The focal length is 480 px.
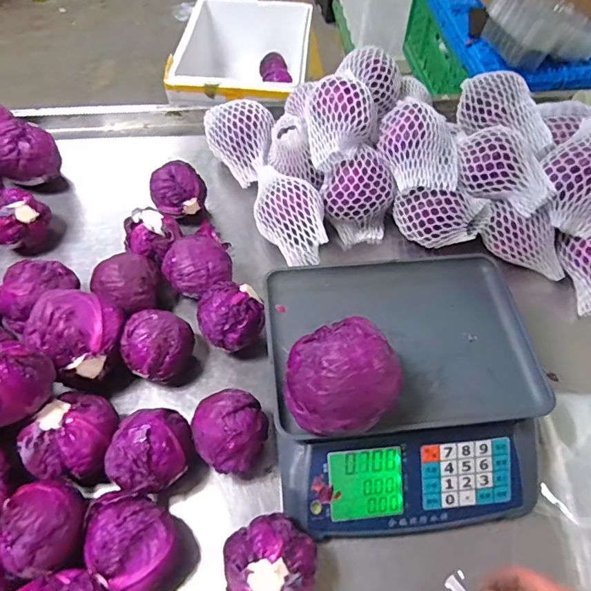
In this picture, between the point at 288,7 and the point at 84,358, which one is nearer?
the point at 84,358

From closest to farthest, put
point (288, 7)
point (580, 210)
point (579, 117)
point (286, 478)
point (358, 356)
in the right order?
point (358, 356)
point (286, 478)
point (580, 210)
point (579, 117)
point (288, 7)

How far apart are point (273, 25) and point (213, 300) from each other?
59.21 inches

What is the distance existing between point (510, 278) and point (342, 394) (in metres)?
0.50

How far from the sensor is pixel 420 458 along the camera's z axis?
57.6cm

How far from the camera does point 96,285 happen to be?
0.71 meters

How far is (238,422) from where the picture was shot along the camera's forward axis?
57.9cm

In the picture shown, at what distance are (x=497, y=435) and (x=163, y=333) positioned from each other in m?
0.44

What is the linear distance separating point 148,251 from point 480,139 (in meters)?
0.57

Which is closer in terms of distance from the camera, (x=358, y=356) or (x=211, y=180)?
(x=358, y=356)

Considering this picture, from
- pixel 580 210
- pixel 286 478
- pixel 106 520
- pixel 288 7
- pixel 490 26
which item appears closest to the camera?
pixel 106 520

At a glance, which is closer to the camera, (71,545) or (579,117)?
(71,545)

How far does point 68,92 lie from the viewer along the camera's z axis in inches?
93.26

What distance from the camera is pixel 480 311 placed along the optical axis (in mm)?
642

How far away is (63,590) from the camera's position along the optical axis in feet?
1.58

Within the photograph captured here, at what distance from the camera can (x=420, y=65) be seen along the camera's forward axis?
148.9cm

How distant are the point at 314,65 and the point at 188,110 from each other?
1599 millimetres

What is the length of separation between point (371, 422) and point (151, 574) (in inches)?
11.34

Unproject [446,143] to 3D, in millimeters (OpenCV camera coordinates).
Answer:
(251, -252, 797)

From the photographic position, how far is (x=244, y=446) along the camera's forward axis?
575 millimetres

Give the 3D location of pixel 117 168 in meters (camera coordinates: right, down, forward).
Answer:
(-0.378, -0.270, 1.014)

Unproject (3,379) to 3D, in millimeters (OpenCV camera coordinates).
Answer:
(-321, 92, 527)

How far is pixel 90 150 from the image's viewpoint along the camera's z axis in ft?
3.35
